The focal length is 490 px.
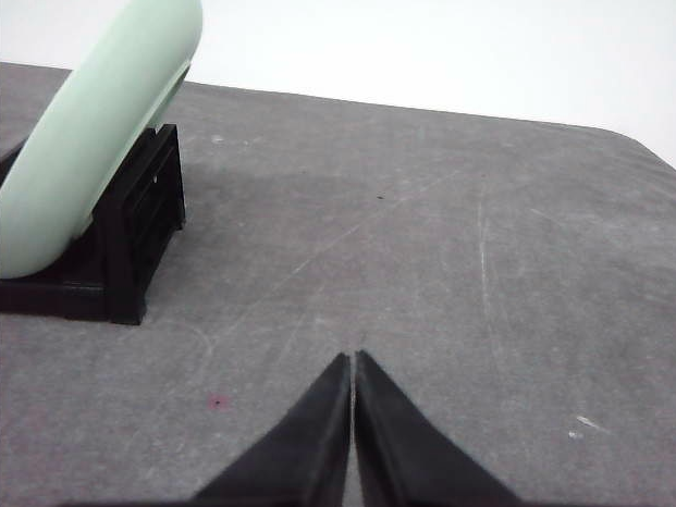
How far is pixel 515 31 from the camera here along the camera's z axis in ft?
2.036

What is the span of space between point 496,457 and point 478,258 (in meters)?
0.175

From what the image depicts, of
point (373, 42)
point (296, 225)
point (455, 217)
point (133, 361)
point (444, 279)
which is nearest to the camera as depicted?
point (133, 361)

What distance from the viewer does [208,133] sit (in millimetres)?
534

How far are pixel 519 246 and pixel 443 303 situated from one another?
11.2cm

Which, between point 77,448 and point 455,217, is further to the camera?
point 455,217

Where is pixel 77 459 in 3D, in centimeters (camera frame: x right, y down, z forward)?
(-11.2, 8.9, 21.7)

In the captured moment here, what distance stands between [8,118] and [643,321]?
1.988 feet

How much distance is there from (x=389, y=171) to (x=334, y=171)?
57 mm

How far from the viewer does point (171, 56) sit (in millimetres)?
232

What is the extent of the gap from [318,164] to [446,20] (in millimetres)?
286

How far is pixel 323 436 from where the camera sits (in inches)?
3.25

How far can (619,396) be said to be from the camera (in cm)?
27.5

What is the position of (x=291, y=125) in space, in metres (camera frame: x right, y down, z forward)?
(-0.055, -0.150, 0.580)

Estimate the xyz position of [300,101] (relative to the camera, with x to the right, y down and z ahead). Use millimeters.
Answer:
(-49, -204, 661)

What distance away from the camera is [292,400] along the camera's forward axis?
0.252m

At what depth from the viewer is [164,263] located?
33.8 centimetres

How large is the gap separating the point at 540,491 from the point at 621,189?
15.93 inches

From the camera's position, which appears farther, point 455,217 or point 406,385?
point 455,217

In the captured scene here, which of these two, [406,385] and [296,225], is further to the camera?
[296,225]

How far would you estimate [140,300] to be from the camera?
0.290 meters

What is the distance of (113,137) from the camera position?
0.215 m

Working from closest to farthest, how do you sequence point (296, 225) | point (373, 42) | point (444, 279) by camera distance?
point (444, 279) → point (296, 225) → point (373, 42)
